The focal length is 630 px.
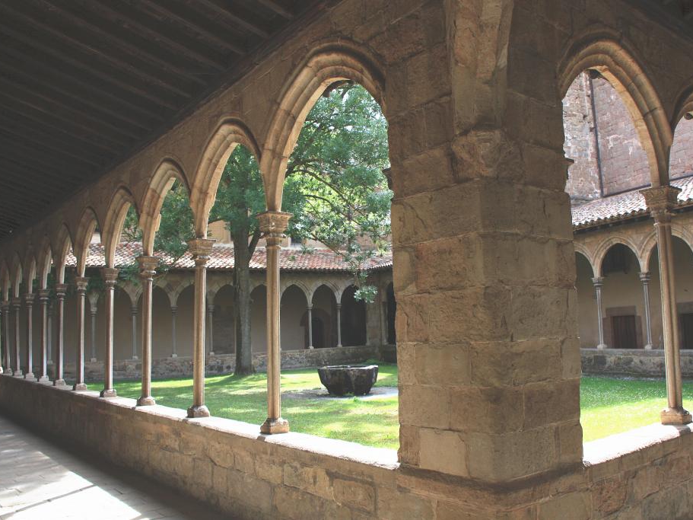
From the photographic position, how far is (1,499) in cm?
534

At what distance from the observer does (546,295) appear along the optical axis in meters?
2.91

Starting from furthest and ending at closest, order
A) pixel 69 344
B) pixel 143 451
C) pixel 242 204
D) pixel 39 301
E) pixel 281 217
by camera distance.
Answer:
pixel 69 344 → pixel 242 204 → pixel 39 301 → pixel 143 451 → pixel 281 217

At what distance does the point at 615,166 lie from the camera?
18818mm

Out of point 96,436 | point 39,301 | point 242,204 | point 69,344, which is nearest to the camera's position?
point 96,436

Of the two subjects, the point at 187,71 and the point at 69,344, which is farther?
the point at 69,344

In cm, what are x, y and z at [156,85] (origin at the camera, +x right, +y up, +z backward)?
(-166, 152, -548)

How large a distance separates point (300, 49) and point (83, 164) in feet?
14.8

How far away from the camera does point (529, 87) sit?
296 centimetres

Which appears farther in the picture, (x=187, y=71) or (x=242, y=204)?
(x=242, y=204)

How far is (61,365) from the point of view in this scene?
33.1 feet

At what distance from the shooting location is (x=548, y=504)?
9.04 feet

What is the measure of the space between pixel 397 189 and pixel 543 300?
0.89m

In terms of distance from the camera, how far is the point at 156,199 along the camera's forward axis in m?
6.63

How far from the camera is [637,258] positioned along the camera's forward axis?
1493 cm

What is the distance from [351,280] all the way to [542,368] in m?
18.7

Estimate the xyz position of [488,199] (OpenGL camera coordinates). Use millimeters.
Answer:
(625, 267, -2742)

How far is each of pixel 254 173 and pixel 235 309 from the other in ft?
12.3

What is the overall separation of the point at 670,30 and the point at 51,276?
1550 cm

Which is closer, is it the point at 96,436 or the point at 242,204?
the point at 96,436

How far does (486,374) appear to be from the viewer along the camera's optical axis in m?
2.67

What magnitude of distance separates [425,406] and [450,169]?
112cm

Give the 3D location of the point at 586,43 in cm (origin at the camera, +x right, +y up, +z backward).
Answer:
(135, 121, -349)
